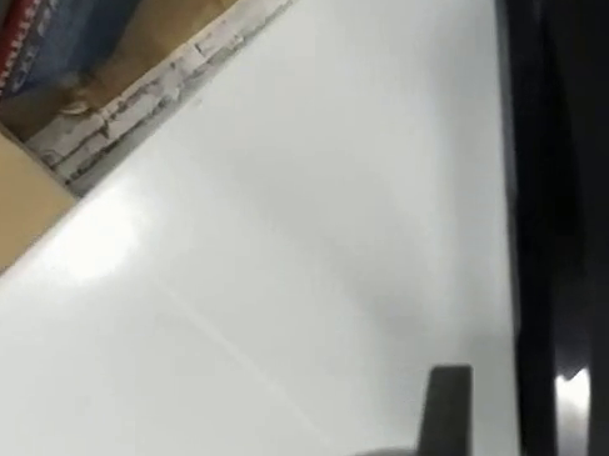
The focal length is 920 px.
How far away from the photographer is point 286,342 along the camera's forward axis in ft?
0.616

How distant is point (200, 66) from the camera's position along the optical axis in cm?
108.9

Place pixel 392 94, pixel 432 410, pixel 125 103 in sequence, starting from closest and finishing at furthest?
1. pixel 432 410
2. pixel 392 94
3. pixel 125 103

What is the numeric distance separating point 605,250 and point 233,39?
95.9 centimetres

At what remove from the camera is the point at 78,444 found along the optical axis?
8.23 inches

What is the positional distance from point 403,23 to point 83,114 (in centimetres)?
102.5

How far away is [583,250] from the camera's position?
13.9 cm

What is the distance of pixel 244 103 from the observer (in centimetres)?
17.2

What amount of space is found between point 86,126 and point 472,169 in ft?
3.366

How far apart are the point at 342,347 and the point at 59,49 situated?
829mm

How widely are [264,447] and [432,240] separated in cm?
6.1

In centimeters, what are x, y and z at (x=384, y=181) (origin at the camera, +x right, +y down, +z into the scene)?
(1.5, -0.9, 17.1)

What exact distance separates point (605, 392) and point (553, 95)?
0.052 metres

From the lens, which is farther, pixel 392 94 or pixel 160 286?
pixel 160 286

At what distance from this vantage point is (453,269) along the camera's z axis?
0.173m

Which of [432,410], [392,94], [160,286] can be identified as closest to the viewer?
[432,410]

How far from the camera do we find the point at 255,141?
17.4 cm

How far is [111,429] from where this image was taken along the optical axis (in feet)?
0.675

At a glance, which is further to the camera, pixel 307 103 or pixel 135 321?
pixel 135 321

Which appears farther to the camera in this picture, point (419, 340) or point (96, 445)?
point (96, 445)

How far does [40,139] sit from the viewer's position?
1.170 metres

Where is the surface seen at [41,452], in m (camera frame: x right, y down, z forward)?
(-0.056, 0.049, 0.212)

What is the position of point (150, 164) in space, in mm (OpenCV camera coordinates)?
(-27, -11, 181)
